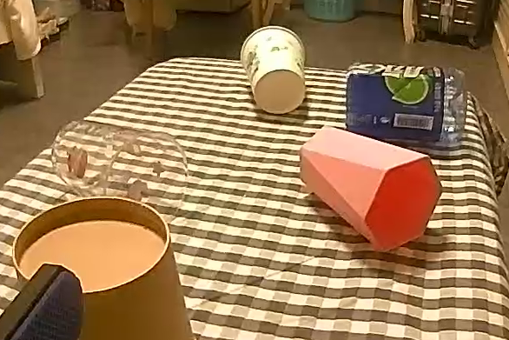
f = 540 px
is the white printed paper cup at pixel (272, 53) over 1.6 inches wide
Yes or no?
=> Yes
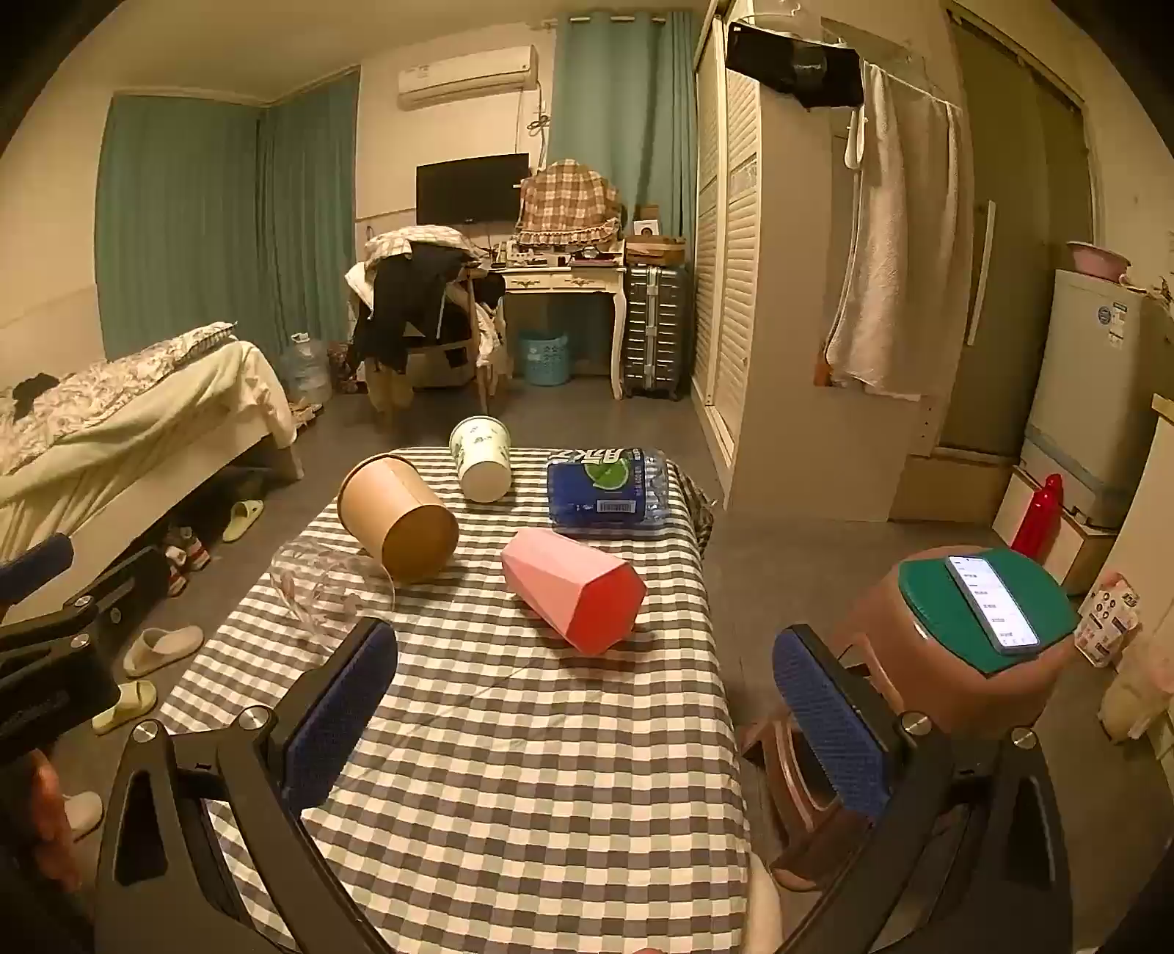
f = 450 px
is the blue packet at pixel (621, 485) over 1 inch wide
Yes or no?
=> Yes
